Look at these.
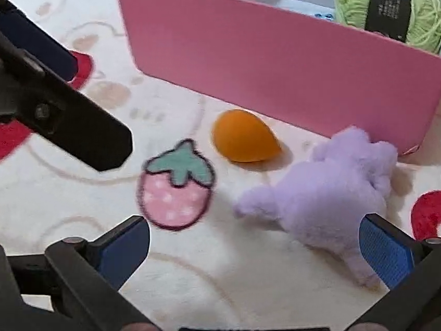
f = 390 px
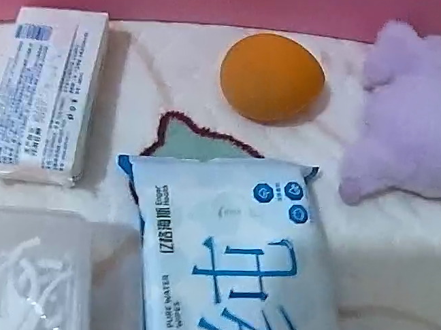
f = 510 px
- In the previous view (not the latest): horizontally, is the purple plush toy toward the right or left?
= right
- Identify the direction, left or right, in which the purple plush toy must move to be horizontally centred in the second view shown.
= left
